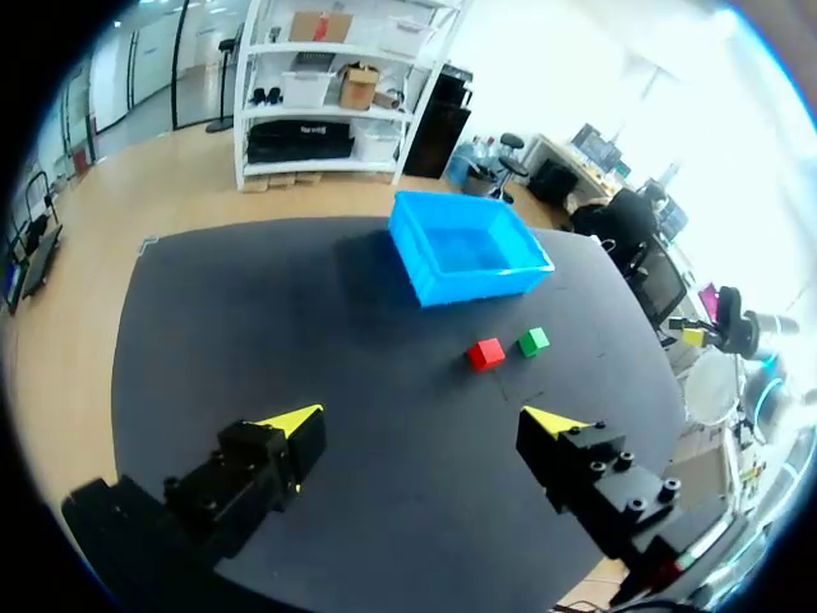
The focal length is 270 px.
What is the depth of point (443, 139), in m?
1.720
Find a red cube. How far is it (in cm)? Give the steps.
Pixel: (487, 354)
Edge pixels: (471, 361), (500, 348)
Size in pixels = √((500 − 471)² + (361 − 348)²) = 32 px
Real size ≈ 4.0 cm
Depth = focal length × real size / size in pixels = 270 × 4.0 / 32 = 33.8 cm
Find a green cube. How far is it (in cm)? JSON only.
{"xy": [534, 341], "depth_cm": 35.0}
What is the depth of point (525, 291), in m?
0.440
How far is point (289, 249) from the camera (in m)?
0.336
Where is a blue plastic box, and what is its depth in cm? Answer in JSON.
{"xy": [466, 248], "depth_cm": 44.9}
